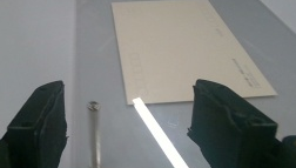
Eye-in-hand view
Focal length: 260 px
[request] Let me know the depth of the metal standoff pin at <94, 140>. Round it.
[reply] around 19 cm
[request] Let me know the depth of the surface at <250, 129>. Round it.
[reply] around 7 cm
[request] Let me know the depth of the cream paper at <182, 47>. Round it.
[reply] around 28 cm
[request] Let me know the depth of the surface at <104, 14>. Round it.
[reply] around 32 cm
